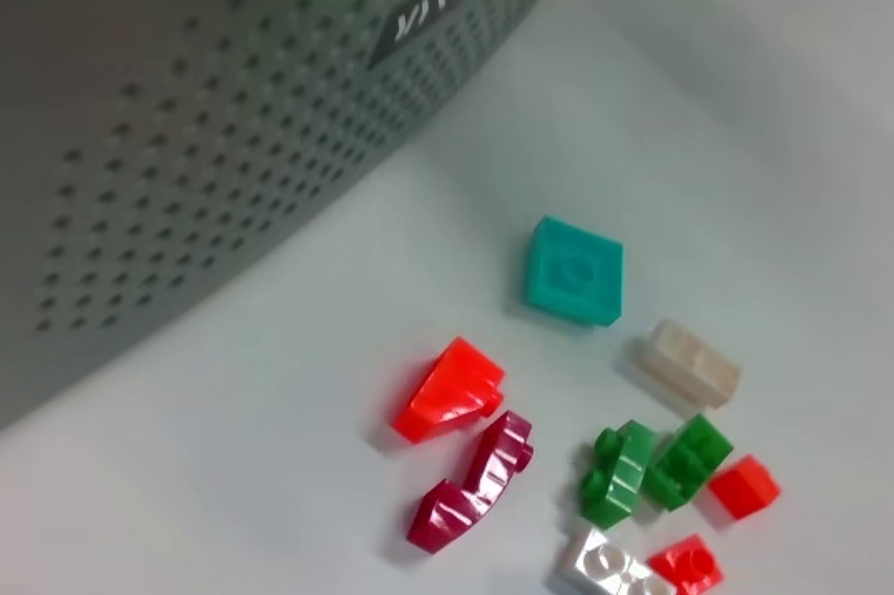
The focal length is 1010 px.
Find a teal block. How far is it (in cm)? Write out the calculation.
Pixel: (575, 266)
Edges: (529, 258), (622, 289)
Span in the image = sqrt((622 - 529)^2 + (289 - 258)^2) = 98 px
Actual span ≈ 3.4 cm
Distance from the camera = focal length * actual span / span in the image = 1010 * 3.4 / 98 = 35.0 cm
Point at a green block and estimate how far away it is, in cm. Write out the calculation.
Pixel: (697, 452)
Edges: (666, 448), (706, 483)
Span in the image = sqrt((706 - 666)^2 + (483 - 448)^2) = 53 px
Actual span ≈ 1.6 cm
Distance from the camera = focal length * actual span / span in the image = 1010 * 1.6 / 53 = 30.5 cm
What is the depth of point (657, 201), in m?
0.389
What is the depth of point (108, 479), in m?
0.263
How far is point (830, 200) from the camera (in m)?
0.426
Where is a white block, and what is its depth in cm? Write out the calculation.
Pixel: (678, 358)
Edges: (649, 339), (731, 394)
Span in the image = sqrt((731 - 649)^2 + (394 - 339)^2) = 99 px
Actual span ≈ 3.3 cm
Distance from the camera = focal length * actual span / span in the image = 1010 * 3.3 / 99 = 33.7 cm
